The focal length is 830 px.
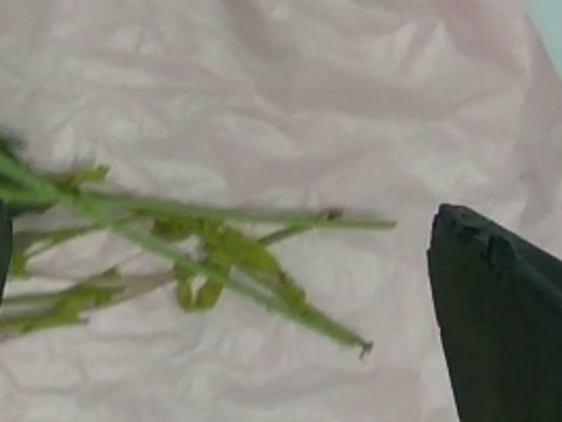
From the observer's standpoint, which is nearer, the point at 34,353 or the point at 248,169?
the point at 34,353

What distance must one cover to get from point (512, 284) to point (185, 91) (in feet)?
1.13

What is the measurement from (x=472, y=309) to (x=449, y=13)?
39.5cm

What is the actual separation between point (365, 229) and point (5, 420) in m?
0.22

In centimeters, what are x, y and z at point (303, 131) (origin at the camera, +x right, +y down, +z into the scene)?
(1.2, -4.6, 47.0)

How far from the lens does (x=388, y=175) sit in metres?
0.50

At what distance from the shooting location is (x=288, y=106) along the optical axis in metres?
0.46

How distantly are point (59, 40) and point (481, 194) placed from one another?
273mm

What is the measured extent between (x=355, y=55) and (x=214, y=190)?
0.362 feet

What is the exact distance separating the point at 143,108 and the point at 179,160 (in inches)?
1.35

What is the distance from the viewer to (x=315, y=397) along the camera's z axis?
48.6 cm

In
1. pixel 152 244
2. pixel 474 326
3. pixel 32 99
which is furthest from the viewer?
pixel 152 244

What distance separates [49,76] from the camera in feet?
1.32

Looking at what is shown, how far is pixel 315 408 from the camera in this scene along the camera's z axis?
0.49 m

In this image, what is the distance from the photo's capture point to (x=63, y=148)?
41.0 centimetres

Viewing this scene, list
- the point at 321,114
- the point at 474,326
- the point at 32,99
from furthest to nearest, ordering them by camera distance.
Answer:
the point at 321,114 > the point at 32,99 > the point at 474,326

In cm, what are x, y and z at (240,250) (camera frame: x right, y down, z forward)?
(-2.3, 2.1, 45.3)

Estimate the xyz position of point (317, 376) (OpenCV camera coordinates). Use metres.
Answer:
(0.020, 0.093, 0.486)

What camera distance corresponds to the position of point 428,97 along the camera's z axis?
498 millimetres

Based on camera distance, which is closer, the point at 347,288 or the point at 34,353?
the point at 34,353

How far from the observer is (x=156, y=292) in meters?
0.44

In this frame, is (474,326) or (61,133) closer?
(474,326)

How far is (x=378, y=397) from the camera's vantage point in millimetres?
503
